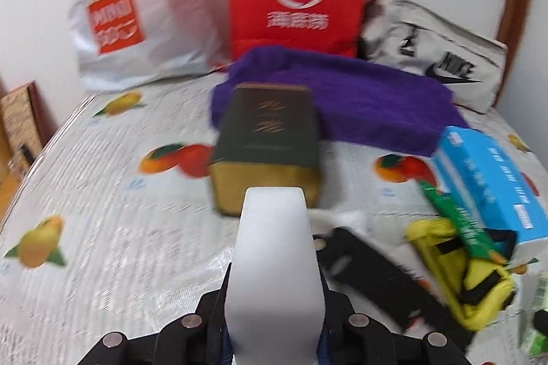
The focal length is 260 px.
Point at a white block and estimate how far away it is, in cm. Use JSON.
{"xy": [274, 302], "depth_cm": 7.4}
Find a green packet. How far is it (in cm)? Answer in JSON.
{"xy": [479, 245], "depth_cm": 15.0}
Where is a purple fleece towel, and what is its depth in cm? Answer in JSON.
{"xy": [367, 103], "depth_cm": 34.8}
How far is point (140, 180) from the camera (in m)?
0.237
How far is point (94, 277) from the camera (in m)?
0.168
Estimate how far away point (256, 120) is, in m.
0.198
